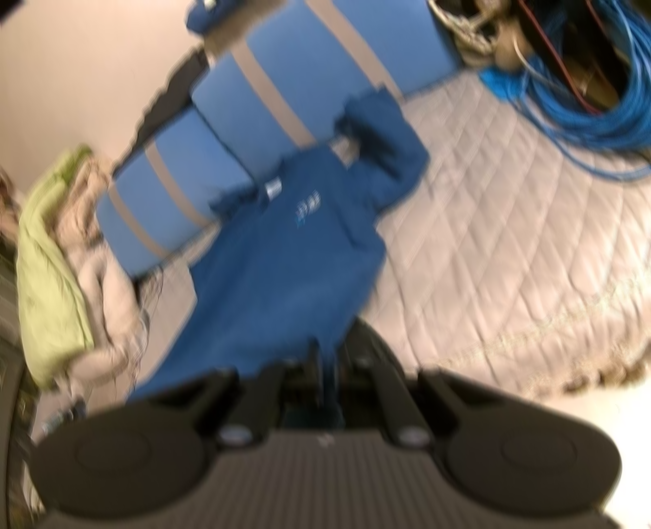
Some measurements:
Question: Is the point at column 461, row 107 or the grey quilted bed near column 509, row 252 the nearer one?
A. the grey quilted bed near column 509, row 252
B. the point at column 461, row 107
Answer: A

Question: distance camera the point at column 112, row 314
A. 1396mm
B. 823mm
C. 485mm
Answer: B

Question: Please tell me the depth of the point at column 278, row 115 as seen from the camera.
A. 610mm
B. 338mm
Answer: A

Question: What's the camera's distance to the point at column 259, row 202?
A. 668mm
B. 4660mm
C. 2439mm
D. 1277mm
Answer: A

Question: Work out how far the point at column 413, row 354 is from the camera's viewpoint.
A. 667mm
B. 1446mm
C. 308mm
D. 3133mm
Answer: C

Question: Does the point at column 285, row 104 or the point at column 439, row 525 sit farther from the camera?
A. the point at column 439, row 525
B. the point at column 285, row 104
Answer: B

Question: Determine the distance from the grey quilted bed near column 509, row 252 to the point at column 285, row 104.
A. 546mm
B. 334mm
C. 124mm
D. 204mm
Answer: A

